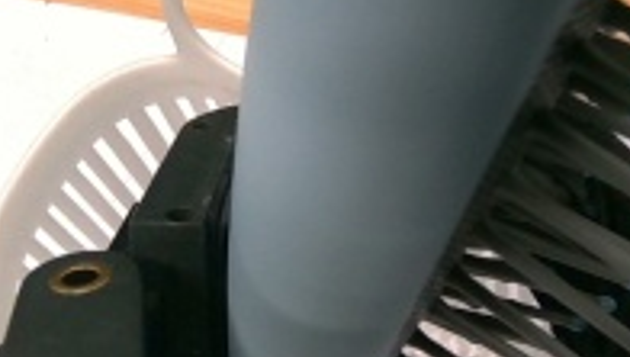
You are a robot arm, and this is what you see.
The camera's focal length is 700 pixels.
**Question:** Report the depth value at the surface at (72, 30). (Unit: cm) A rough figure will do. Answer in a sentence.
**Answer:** The camera is separated from the surface at (72, 30) by 34 cm.

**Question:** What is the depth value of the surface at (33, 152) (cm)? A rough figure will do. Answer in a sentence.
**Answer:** Seen from the camera, the surface at (33, 152) lies at a depth of 16 cm.

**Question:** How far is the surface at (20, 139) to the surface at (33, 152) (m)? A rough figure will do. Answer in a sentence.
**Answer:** As the crow flies, the surface at (20, 139) to the surface at (33, 152) is 0.15 m.

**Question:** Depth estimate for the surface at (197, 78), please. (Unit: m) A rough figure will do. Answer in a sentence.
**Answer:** The surface at (197, 78) sits 0.17 m from the camera.

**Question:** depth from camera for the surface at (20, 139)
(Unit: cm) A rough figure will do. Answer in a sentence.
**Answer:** The range from the camera to the surface at (20, 139) is 30 cm.

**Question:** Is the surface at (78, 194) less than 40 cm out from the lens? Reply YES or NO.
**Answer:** YES.

